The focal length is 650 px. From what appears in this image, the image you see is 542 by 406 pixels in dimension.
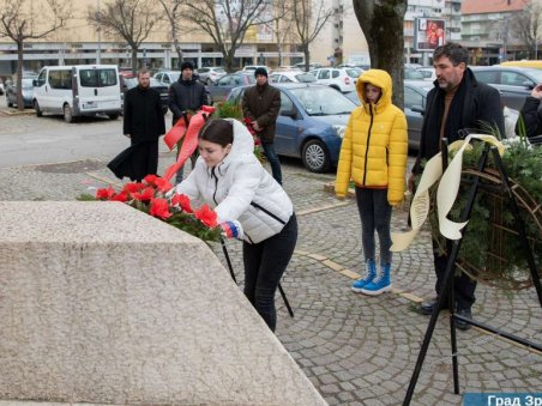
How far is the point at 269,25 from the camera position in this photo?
2589 inches

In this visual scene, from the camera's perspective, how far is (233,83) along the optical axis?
2655 cm

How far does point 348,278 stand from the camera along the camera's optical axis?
19.1ft

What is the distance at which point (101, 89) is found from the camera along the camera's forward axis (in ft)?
69.9

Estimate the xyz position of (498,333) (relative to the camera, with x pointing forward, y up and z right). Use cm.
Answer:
(348, -70, 122)

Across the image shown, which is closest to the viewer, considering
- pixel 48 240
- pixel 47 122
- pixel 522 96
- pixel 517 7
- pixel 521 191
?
pixel 48 240

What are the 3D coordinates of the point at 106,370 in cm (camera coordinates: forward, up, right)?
(264, -69, -67)

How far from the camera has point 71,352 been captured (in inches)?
103

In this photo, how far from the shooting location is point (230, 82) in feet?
87.6

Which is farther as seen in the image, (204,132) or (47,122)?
(47,122)

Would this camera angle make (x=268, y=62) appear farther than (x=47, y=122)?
Yes

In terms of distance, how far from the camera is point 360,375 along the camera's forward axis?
160 inches

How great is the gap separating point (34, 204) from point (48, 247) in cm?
67

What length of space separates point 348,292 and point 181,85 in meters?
5.60

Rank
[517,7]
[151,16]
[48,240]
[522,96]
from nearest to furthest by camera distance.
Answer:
[48,240] < [522,96] < [151,16] < [517,7]

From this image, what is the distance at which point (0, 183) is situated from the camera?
10.6 metres

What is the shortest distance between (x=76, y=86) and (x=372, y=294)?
17.7 m

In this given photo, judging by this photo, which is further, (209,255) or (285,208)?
(285,208)

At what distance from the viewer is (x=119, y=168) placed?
8.31 meters

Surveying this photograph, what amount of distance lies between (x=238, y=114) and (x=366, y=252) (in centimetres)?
374

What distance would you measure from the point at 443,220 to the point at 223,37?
44.8m

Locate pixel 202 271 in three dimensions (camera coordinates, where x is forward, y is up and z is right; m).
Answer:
(2.57, -0.27, -0.27)

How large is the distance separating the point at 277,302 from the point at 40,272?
301 centimetres
